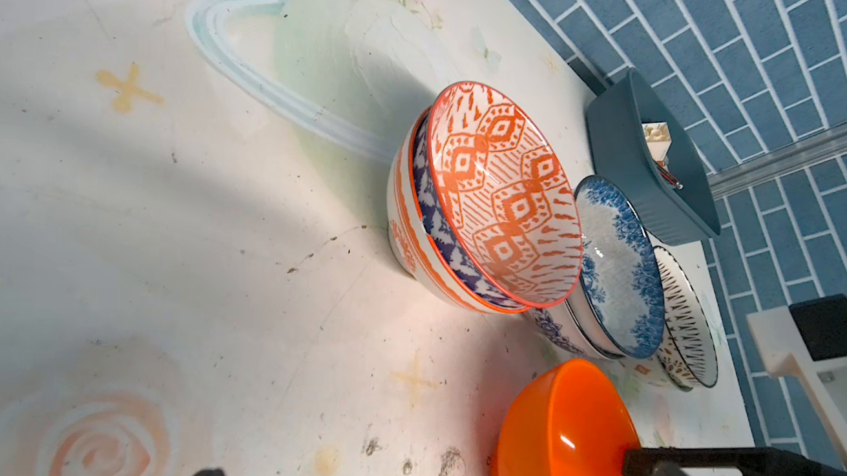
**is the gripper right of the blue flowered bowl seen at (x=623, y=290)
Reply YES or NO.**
NO

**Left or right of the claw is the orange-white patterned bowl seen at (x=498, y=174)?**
right

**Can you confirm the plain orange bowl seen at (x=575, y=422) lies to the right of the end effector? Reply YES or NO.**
YES

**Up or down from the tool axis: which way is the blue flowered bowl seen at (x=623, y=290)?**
down

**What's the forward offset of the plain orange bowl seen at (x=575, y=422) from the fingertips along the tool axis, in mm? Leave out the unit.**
127

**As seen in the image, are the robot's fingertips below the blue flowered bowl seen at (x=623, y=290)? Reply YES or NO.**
YES

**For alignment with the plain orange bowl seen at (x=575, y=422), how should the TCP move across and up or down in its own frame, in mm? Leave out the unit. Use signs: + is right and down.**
[87, 136]

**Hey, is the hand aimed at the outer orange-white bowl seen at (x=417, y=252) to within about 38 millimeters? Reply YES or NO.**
YES

